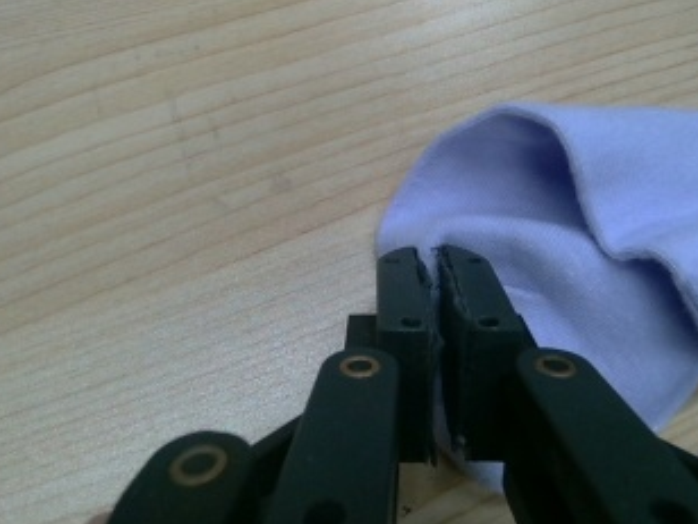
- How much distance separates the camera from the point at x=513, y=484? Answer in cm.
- The point at x=513, y=484 sits about 7.1cm away.
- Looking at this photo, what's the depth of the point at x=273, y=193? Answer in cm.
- I'd estimate 12.6cm.
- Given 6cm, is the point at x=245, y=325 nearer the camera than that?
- No.
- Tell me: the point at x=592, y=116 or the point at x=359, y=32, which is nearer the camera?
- The point at x=592, y=116 is closer to the camera.
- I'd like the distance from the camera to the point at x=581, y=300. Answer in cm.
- Its depth is about 8.8cm.
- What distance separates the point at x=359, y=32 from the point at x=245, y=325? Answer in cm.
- That's roughly 9.4cm.
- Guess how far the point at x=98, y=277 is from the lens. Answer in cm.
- Around 11.7cm.
